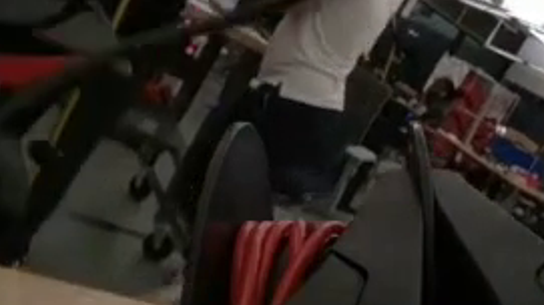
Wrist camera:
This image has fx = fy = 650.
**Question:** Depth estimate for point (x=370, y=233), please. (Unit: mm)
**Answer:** 79 millimetres from the camera.

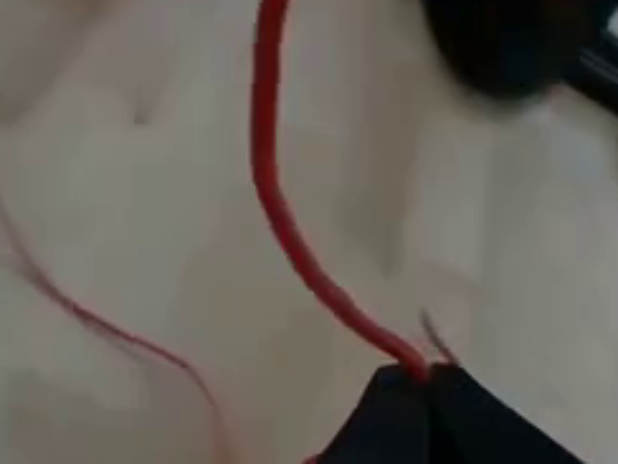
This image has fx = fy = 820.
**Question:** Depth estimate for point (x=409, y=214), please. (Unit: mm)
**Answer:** 415 millimetres from the camera.

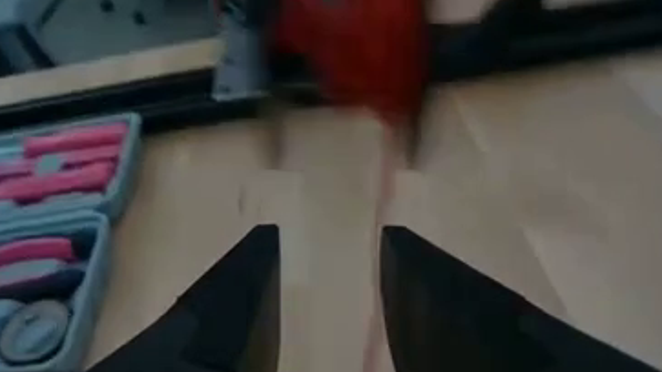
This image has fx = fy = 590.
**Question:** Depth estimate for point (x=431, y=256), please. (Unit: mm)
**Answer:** 94 millimetres from the camera.

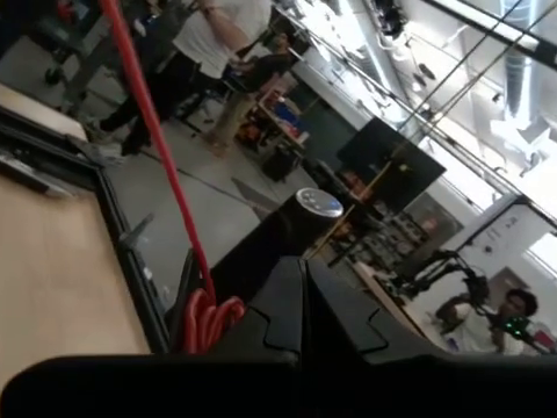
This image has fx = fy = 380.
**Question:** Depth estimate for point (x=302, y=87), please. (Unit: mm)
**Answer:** 4879 millimetres from the camera.

